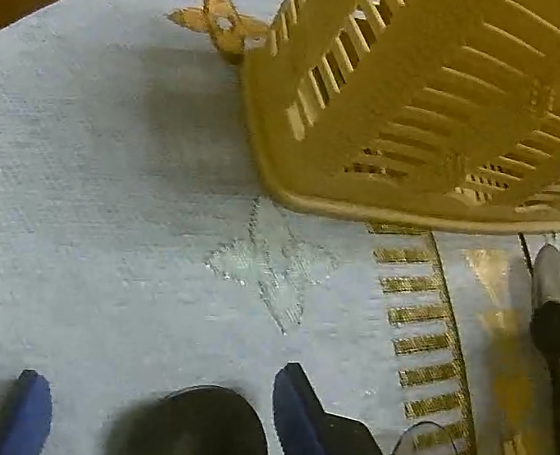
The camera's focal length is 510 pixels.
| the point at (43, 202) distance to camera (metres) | 0.133 |
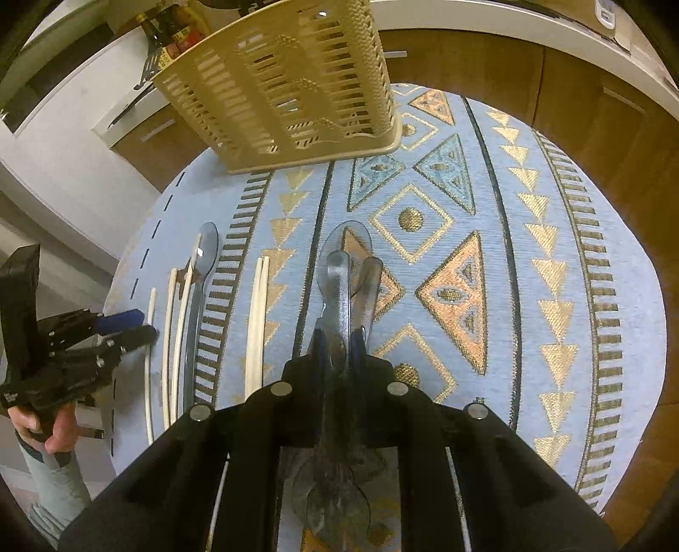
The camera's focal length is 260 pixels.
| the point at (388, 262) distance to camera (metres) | 0.160 |
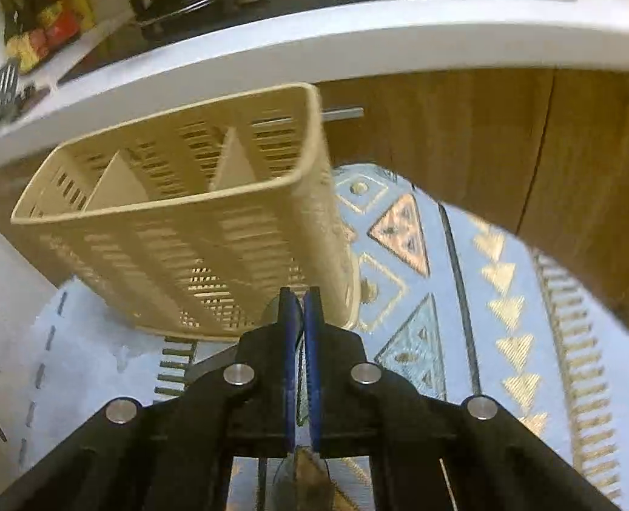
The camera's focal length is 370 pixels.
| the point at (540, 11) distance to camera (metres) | 0.267 |
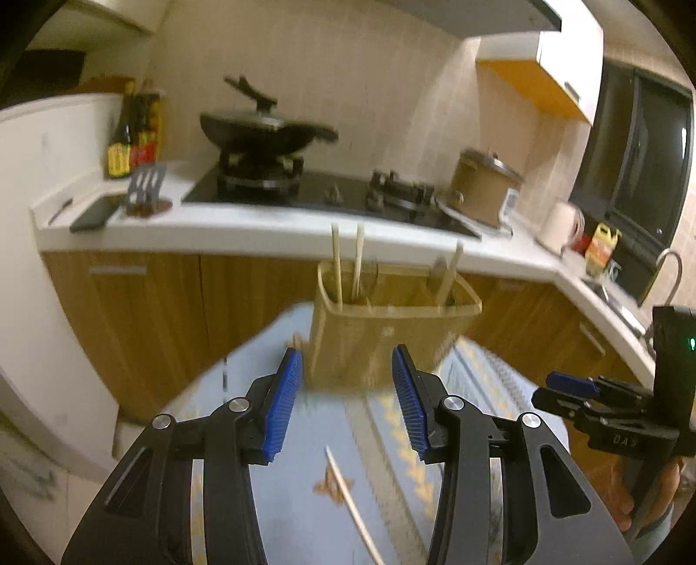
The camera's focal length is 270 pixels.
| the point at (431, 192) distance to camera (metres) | 0.796 |
